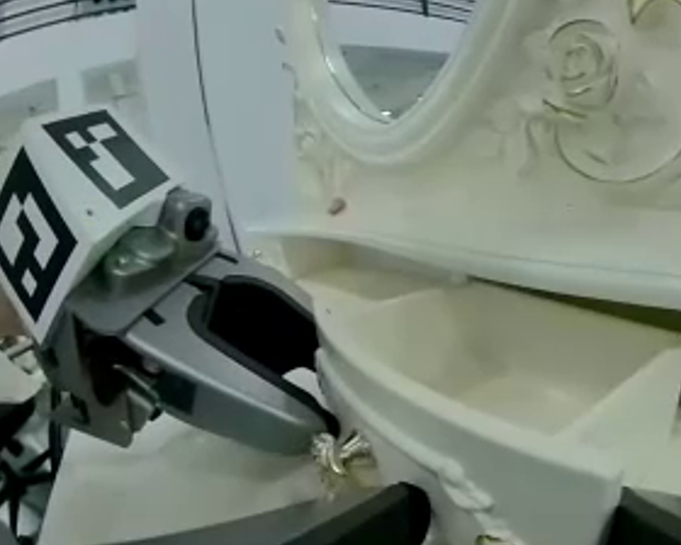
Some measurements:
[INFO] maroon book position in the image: Not visible.
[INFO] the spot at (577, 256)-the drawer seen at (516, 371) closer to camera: spot at (577, 256)
